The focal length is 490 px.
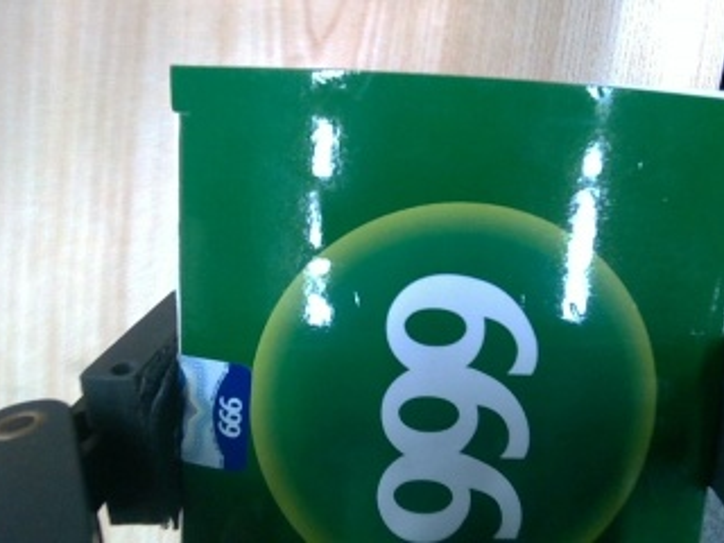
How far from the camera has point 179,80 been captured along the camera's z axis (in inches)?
2.60

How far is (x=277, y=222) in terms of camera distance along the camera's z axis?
0.068 m

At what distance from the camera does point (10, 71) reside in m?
0.157

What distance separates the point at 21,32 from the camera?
156 millimetres

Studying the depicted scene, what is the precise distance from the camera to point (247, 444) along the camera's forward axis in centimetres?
7.3

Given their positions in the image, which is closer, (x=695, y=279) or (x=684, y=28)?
(x=695, y=279)

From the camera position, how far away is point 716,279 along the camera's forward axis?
0.218ft

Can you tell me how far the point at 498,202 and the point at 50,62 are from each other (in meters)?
0.159

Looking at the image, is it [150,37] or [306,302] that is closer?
[306,302]

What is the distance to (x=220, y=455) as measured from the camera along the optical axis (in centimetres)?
7.4

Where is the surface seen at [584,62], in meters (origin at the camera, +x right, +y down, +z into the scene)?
(0.069, -0.065, 0.148)

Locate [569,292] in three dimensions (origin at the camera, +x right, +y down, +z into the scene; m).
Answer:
(0.029, 0.003, 0.067)

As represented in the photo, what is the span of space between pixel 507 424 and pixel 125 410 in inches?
2.08

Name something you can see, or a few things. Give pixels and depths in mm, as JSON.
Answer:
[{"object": "glossy green box", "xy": [464, 306], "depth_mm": 68}]

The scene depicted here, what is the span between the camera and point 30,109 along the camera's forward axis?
6.24 inches

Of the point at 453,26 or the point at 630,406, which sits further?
the point at 453,26

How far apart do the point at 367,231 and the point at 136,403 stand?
39 millimetres

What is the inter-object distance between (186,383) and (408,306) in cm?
3.5
